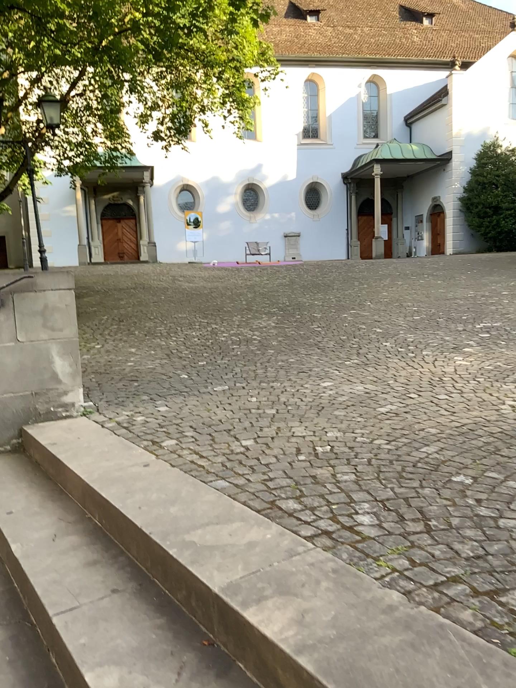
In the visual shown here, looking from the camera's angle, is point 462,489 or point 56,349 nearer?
point 462,489

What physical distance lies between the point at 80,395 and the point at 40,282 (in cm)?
76

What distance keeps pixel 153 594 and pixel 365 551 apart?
2.15 ft

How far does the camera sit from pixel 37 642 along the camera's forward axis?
5.88ft

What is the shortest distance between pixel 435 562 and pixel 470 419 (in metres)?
1.69

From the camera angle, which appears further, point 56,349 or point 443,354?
point 443,354

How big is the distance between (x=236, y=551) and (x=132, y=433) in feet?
4.97

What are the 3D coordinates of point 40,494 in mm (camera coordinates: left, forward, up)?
(995, 2631, -726)

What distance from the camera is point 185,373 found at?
4355 millimetres

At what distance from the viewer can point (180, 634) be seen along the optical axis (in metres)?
1.54

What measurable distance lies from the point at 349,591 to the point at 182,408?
2.14 meters

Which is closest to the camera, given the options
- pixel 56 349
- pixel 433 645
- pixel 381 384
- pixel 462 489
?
pixel 433 645

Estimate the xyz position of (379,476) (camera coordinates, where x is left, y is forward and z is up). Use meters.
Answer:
(-0.49, 2.30, -0.56)

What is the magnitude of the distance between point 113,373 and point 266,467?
2234 mm

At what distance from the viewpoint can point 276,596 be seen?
141cm

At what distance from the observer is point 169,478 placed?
7.58 feet

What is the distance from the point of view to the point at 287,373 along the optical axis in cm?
438

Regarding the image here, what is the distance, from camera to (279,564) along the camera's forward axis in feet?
5.21

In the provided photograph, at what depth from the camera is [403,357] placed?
4.96m

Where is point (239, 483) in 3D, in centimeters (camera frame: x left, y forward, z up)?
(7, 225, -58)

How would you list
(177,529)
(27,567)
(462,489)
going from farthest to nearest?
(462,489)
(27,567)
(177,529)

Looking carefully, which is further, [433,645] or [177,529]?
[177,529]

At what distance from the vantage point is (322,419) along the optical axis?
3.18 m
